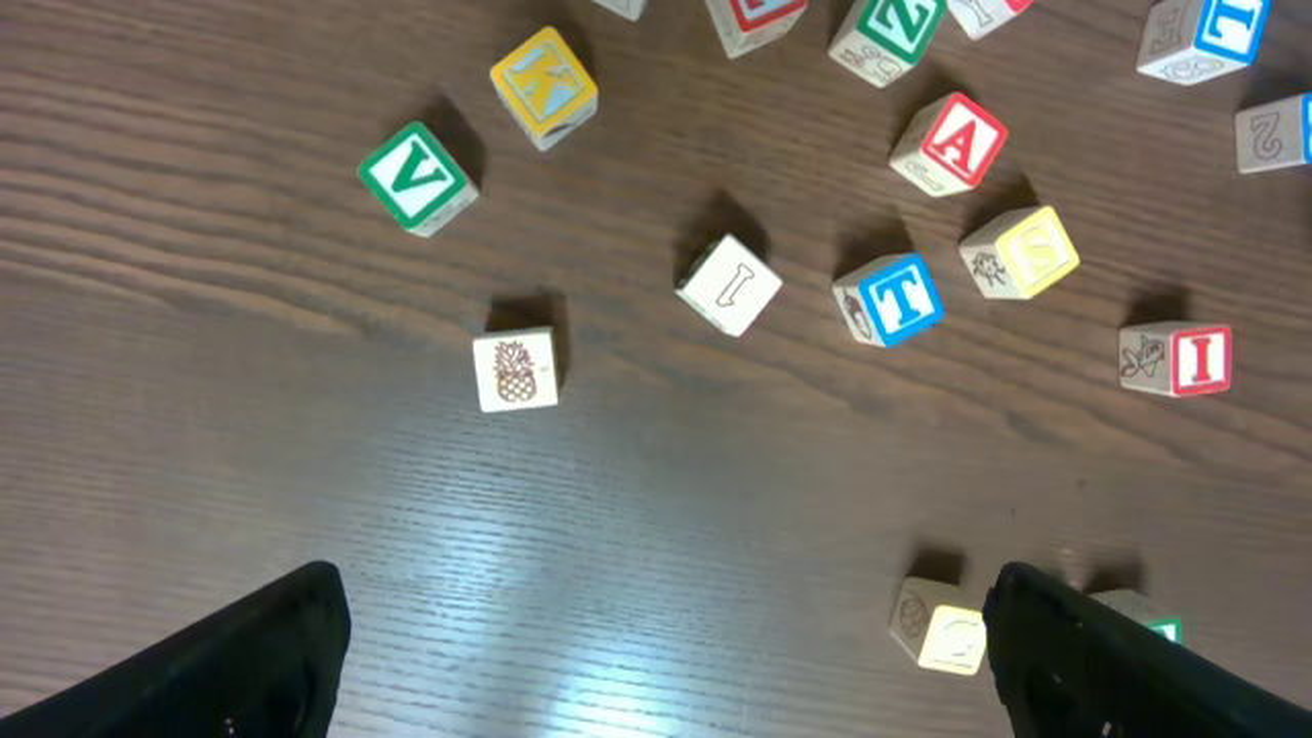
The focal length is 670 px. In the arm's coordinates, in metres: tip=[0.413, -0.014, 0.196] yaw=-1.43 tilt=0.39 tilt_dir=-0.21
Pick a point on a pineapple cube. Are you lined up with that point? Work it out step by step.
Pineapple cube: at (515, 374)
Going straight down, the gripper lands at: (594, 404)
Offset right in the image ~ -0.032 m
Offset up in the image ~ 0.017 m
Image right, in the arm's axes = (cos(yaw), sin(yaw)) = (cos(-1.43), sin(-1.43)) = (0.140, -0.990)
Image up, in the arm's axes = (-sin(yaw), cos(yaw)) = (0.990, 0.140)
Move = offset right * image right + offset up * image up = -0.032 * (0.140, -0.990) + 0.017 * (0.990, 0.140) = (0.012, 0.034) m
Goal = tip + move = (0.413, -0.014) + (0.012, 0.034) = (0.425, 0.020) m
Distance to move = sqrt(0.012**2 + 0.034**2) = 0.036 m
Lined up (within 0.02 m)? 0.036 >= 0.02, so no
